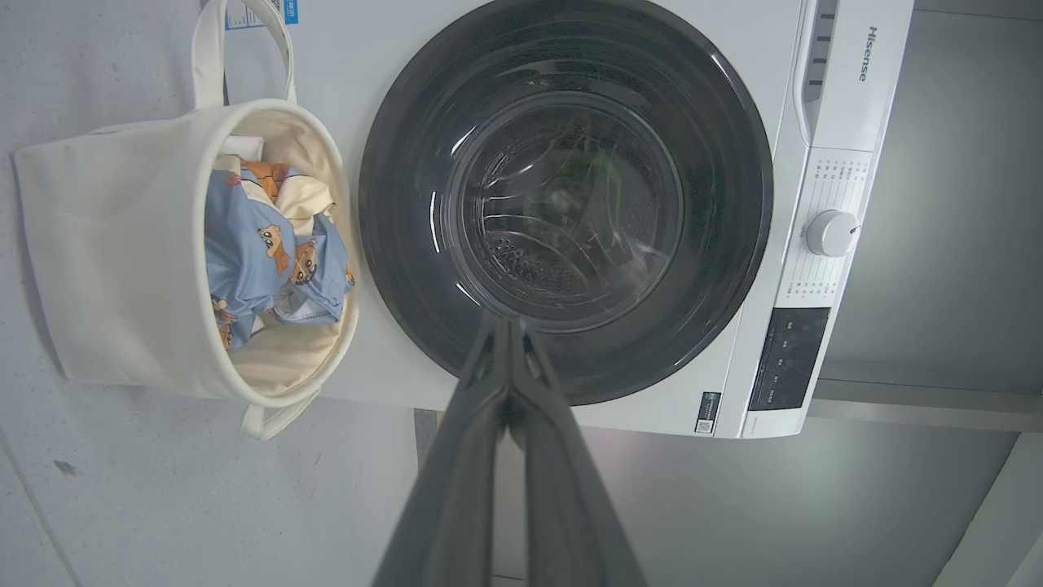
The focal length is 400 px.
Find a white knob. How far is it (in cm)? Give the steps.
Pixel: (831, 235)
Edges: (808, 226), (856, 240)
Size in pixels = √((856 - 808)² + (240 - 226)²) = 50 px
True size ≈ 5.4 cm
Depth = focal length × true size / size in pixels = 400 × 5.4 / 50 = 43.2 cm
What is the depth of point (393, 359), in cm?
60.4
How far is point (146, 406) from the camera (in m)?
0.458
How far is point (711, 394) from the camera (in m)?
0.544
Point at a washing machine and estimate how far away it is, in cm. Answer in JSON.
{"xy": [609, 152], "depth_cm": 49.0}
